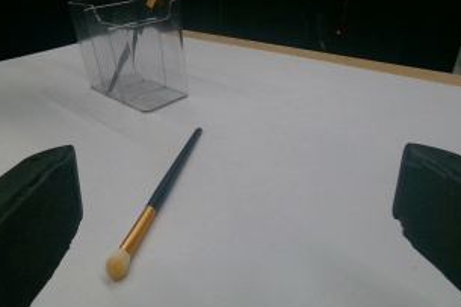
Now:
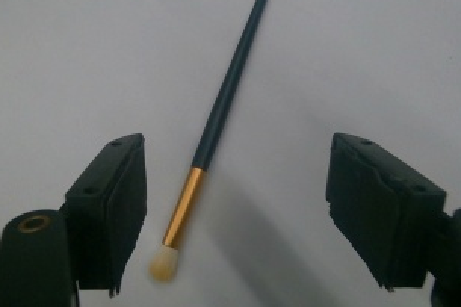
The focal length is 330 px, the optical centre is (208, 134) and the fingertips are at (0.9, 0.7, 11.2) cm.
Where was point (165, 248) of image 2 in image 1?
[122, 251]
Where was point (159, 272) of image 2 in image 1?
[115, 269]
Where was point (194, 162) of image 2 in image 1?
[148, 203]
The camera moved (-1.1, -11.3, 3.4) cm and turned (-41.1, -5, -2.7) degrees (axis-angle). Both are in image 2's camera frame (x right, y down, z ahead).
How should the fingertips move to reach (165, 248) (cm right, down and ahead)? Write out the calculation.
Match in image 1: (122, 251)
Lens distortion: small
Without the rotation = (122, 251) rotated by (41.1, 5, 2.7) degrees = (153, 0)
Disparity in y = 0 - 248 = -248 px
Pixels from centre = 0 - 134 = -134 px
Depth = (focal length × move down - pixels from centre × move ahead) / disparity = (330 × (-11.3) - (-134) × 3.4) / (-248) = (-3729 - (-455.6)) / (-248) = -3273.4 / (-248) = 13.2 cm
Right of the camera = (x - centre x) × depth / focal length = (165 - 208) × 13.2 / 330 = -1.7 cm
Down from the camera = (y - centre y) × depth / focal length = (248 - 134) × 13.2 / 330 = 4.6 cm
From the fingertips = (right, down, depth) - fingertips = (-1.7, 4.6, 13.2) - (0.9, 0.7, 11.2) = (-2.6, 3.9, 2.0) cm
Would the fingertips close on that exact spot? no
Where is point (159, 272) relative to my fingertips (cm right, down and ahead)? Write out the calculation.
Match in image 1: (115, 269)
Lens distortion: small
Without the rotation = (115, 269) rotated by (41.1, 5, 2.7) degrees = (148, 17)
Disparity in y = 17 - 272 = -255 px
Pixels from centre = 17 - 134 = -117 px
Depth = (focal length × move down - pixels from centre × move ahead) / disparity = (330 × (-11.3) - (-117) × 3.4) / (-255) = (-3729 - (-397.8)) / (-255) = -3331.2 / (-255) = 13.1 cm
Right of the camera = (x - centre x) × depth / focal length = (159 - 208) × 13.1 / 330 = -1.9 cm
Down from the camera = (y - centre y) × depth / focal length = (272 - 134) × 13.1 / 330 = 5.5 cm
From the fingertips = (right, down, depth) - fingertips = (-1.9, 5.5, 13.1) - (0.9, 0.7, 11.2) = (-2.8, 4.8, 1.9) cm
Would the fingertips close on that exact spot? no
